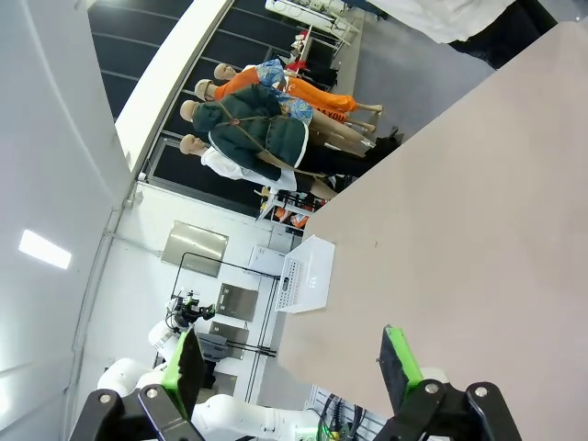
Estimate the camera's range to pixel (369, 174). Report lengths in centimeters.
88.8 centimeters
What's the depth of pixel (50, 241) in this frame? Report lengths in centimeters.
220.8 centimeters
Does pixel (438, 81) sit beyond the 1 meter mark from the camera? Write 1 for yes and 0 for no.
1
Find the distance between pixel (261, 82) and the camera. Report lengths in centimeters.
222.0 centimeters
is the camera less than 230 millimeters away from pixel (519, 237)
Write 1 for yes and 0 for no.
0
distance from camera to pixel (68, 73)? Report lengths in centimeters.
164.5 centimeters
